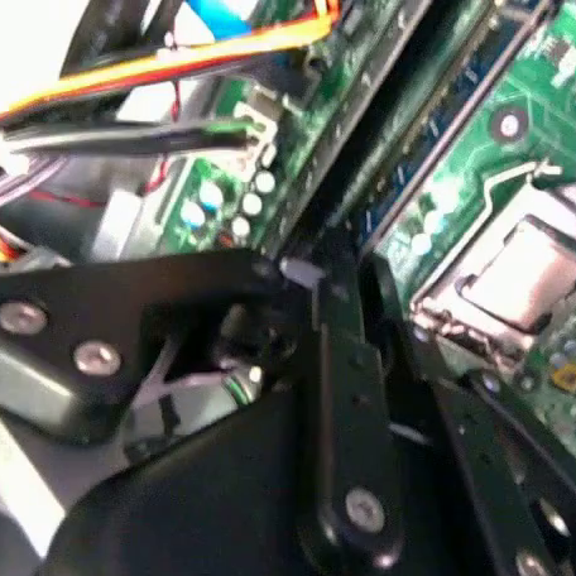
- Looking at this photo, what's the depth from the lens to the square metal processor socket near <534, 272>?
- 0.172 m.
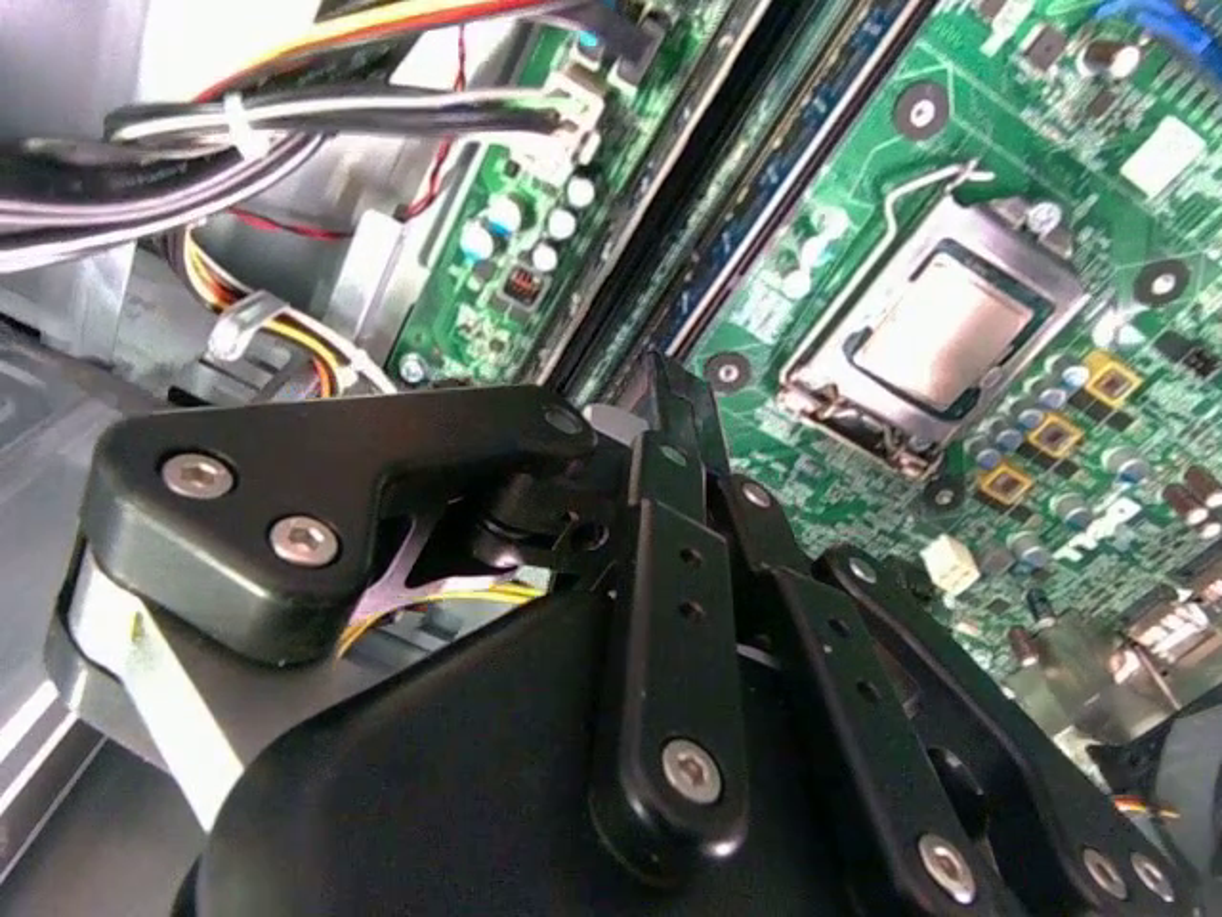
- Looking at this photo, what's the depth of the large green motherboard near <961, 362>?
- 0.189 m.
